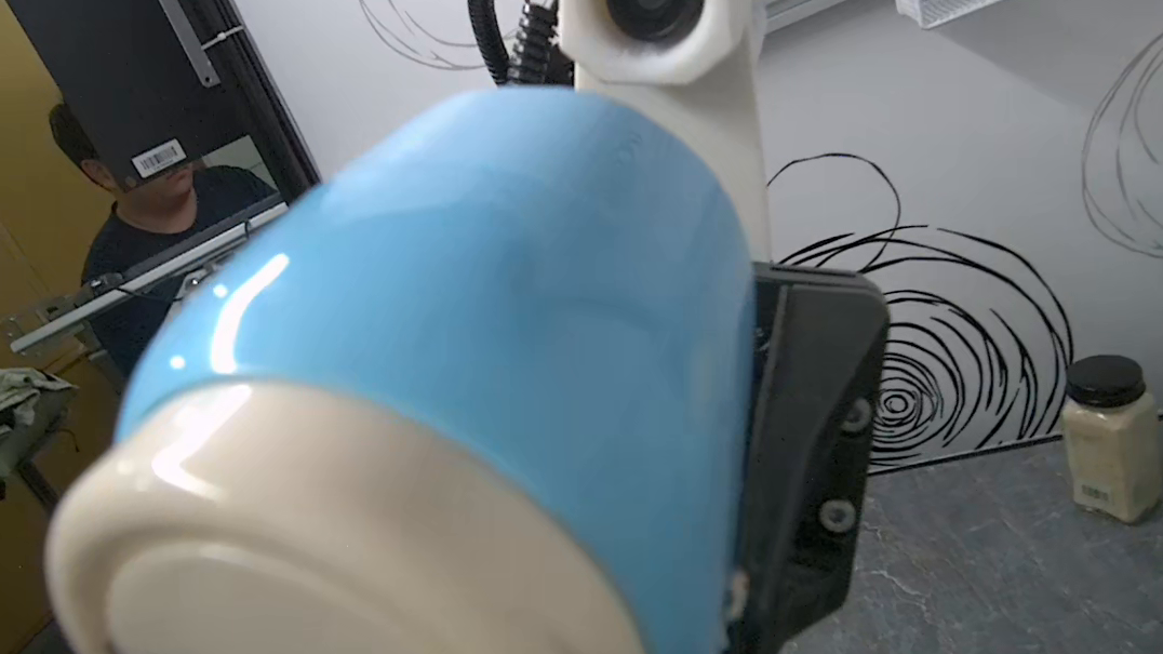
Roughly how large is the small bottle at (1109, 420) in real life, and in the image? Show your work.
Physical size ≈ 11.2 cm
Edges: (1103, 356), (1119, 519)
Size in pixels = sqrt((1119 - 1103)^2 + (519 - 356)^2) = 164 px
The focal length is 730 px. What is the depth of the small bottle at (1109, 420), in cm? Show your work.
Distance = focal length * physical size / size in pixels = 730 * 11.2 / 164 = 49.9 cm
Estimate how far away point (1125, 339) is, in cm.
62.8
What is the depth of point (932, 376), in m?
0.681
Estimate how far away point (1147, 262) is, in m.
0.599
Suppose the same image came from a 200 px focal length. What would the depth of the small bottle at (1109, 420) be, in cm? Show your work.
Distance = focal length * physical size / size in pixels = 200 * 11.2 / 164 = 13.7 cm
